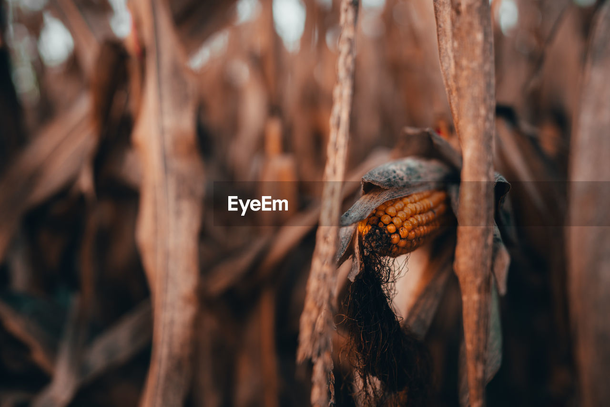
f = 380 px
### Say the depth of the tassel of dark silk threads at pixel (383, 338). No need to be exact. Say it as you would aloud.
thirty-two centimetres

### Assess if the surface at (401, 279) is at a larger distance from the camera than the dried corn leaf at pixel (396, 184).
yes

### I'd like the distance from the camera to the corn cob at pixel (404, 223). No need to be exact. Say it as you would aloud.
thirty-one centimetres

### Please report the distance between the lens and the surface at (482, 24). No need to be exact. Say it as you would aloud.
thirty-one centimetres

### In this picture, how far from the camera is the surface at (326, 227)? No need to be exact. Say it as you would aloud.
thirty centimetres

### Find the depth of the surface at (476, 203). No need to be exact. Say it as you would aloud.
thirty-one centimetres

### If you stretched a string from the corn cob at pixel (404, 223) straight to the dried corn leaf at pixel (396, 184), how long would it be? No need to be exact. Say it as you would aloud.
four centimetres

